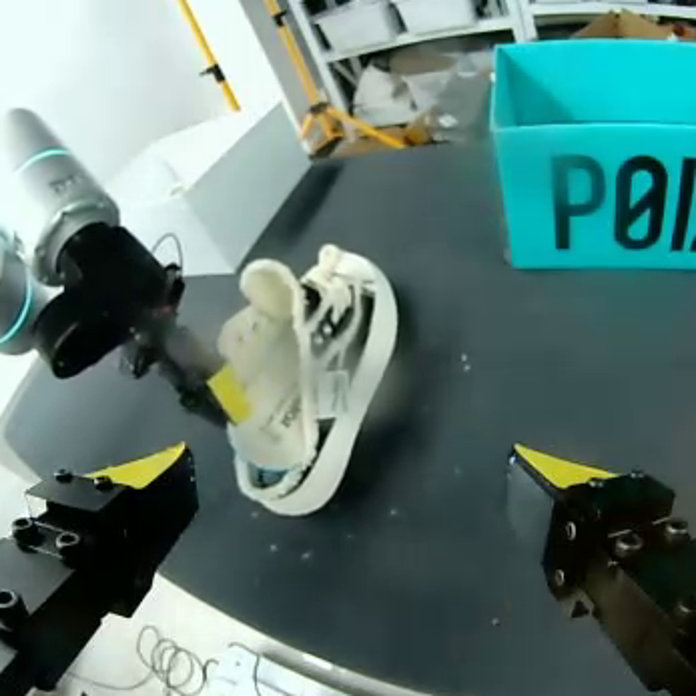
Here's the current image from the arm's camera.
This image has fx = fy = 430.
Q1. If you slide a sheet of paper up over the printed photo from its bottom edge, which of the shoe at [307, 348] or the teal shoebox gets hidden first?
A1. the shoe

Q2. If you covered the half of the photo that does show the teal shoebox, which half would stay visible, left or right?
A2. left

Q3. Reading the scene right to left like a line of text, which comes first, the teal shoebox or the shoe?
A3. the teal shoebox

